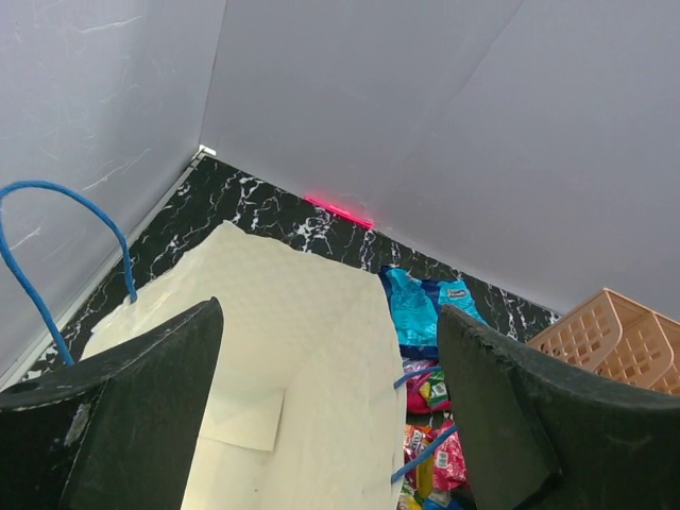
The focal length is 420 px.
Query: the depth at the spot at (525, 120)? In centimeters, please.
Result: approximately 72.0 centimeters
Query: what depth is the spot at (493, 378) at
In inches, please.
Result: approximately 3.8 inches
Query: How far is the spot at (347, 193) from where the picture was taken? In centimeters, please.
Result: approximately 87.6 centimeters
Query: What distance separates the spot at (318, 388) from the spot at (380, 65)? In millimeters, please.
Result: approximately 539 millimeters
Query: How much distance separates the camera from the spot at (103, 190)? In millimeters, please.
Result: approximately 541 millimeters
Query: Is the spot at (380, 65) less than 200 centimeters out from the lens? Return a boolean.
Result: true
